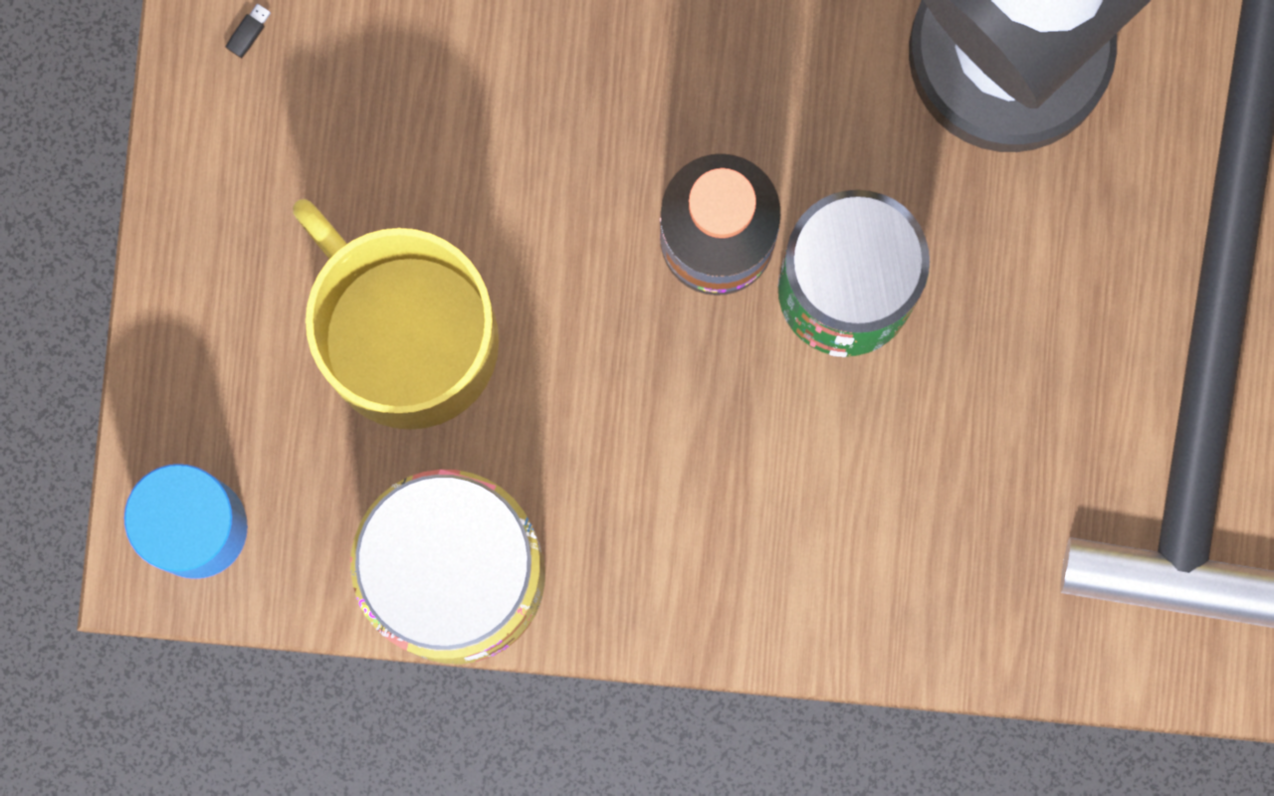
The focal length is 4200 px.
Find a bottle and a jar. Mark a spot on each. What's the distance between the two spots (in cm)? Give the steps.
Bottle: at (719, 224), depth ≈ 190.6 cm
Jar: at (448, 566), depth ≈ 189.0 cm
Offset across the image ≈ 19.7 cm
Depth offset = 190.6 - 189.0 = 1.6 cm
Straight-line distance = √(offset across the image² + depth offset²) = √(19.7² + 1.6²) = 19.8 cm
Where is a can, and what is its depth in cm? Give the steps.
Position in the image: (852, 273)
Edge pixels: (788, 241), (915, 304)
Apparent size = √((915 - 788)² + (304 - 241)²) = 142 px
Actual size ≈ 6.5 cm
Depth = focal length × actual size / apparent size = 4200 × 6.5 / 142 = 192.3 cm
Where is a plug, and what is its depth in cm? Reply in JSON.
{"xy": [248, 31], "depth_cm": 204.4}
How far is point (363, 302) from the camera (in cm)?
203.5
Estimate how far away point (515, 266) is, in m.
2.041
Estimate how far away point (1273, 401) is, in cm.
203.4
